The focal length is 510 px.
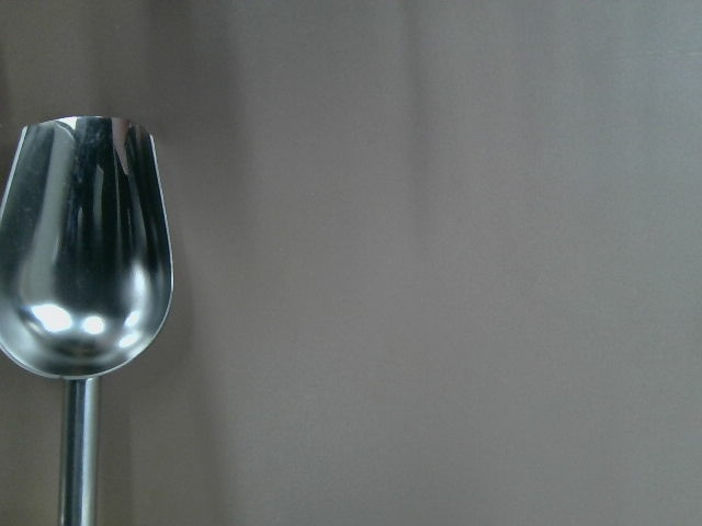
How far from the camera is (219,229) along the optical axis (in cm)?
31.4

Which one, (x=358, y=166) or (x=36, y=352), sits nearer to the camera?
(x=36, y=352)

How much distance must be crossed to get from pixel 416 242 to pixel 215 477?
20.0 centimetres

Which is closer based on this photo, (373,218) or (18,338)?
(18,338)

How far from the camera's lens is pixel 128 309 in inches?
11.05

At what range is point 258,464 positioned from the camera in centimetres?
33.1

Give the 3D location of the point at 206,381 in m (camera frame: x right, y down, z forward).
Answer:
(-0.092, 0.077, 0.322)

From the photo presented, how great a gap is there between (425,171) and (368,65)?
74 mm

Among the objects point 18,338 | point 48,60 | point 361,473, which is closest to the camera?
point 18,338

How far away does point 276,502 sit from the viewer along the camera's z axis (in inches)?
13.17

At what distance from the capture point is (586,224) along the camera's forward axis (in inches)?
13.30

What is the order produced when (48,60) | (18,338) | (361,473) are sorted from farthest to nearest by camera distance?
(361,473) > (48,60) > (18,338)

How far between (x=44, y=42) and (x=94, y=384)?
198 millimetres

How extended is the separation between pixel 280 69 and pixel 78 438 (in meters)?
0.237

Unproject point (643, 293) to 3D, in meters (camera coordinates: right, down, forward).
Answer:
(0.199, 0.022, 0.347)

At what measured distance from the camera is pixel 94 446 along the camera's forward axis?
10.81 inches

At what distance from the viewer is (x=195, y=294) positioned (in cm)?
31.7

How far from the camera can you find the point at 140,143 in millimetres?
290

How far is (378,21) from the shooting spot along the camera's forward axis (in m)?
0.310

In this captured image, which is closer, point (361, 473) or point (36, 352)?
point (36, 352)

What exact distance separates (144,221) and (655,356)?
1.139 feet

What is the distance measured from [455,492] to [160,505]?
0.195 m

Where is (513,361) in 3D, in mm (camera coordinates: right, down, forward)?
(109, 67, 342)
